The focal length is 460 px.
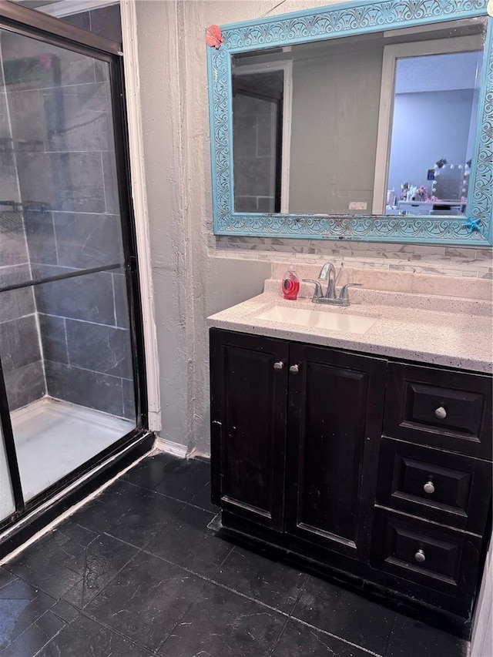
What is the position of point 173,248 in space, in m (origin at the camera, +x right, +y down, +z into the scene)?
(-0.33, -0.36, 2.10)

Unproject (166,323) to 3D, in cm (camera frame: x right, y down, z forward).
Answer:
(-39, -2, 223)

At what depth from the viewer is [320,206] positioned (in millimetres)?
1787

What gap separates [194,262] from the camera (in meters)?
2.12

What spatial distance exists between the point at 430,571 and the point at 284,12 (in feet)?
6.43

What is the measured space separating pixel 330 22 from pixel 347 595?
1.97 metres

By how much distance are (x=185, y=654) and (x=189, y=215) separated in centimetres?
163

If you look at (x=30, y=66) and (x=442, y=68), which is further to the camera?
(x=30, y=66)

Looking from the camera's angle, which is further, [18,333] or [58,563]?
[18,333]

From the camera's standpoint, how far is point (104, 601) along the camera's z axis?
1.53 meters

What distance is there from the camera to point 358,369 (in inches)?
54.9

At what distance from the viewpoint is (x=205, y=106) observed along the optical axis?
6.25 feet

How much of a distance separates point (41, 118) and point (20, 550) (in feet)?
6.47

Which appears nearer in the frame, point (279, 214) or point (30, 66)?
point (279, 214)

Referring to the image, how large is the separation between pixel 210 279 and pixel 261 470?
88 centimetres

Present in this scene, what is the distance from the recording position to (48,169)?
92.1 inches

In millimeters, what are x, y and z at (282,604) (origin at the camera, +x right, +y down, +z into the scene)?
(119, 913, 1532)

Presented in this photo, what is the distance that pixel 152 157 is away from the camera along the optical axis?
2031 millimetres

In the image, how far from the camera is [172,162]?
6.53 ft

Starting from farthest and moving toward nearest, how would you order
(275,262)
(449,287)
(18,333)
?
(18,333) > (275,262) > (449,287)

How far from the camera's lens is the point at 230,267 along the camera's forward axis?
2035 millimetres

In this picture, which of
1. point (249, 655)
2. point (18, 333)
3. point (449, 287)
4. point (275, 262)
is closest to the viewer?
point (249, 655)

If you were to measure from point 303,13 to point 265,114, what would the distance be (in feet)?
1.15
